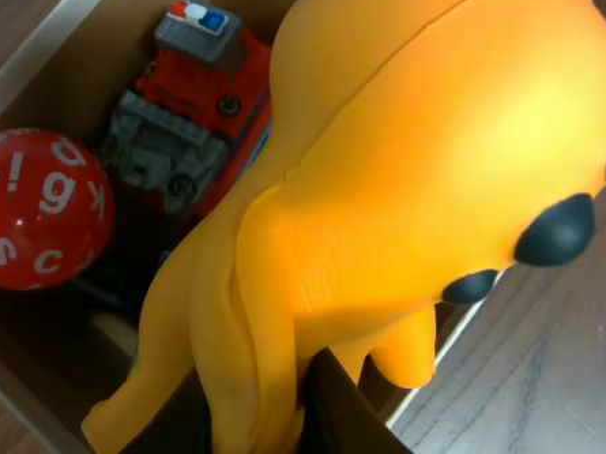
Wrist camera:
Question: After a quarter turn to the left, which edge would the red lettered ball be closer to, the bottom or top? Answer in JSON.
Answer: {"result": "bottom"}

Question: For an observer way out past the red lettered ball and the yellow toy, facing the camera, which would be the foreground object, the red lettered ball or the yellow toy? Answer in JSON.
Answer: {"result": "the red lettered ball"}

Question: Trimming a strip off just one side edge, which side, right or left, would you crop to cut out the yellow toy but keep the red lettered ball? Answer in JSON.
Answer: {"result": "right"}

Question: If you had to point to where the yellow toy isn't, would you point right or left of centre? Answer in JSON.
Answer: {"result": "left"}

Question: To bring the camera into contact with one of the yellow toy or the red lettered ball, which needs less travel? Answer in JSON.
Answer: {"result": "the yellow toy"}

